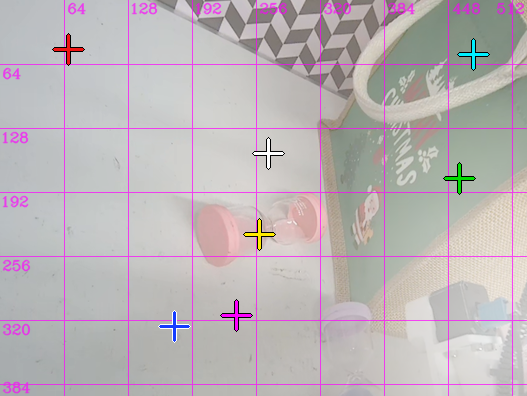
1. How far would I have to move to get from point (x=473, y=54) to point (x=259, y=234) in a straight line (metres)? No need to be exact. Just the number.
0.21
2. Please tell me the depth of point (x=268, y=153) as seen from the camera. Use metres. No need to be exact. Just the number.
0.42
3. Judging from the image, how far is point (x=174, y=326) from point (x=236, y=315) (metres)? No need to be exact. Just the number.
0.05
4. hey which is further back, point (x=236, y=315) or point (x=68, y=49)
point (x=68, y=49)
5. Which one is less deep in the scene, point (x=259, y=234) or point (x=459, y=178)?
point (x=459, y=178)
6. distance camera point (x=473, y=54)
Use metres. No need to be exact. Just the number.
0.29
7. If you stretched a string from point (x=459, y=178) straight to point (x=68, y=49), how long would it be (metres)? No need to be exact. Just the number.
0.33
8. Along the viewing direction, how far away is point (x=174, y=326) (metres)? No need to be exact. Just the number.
0.28
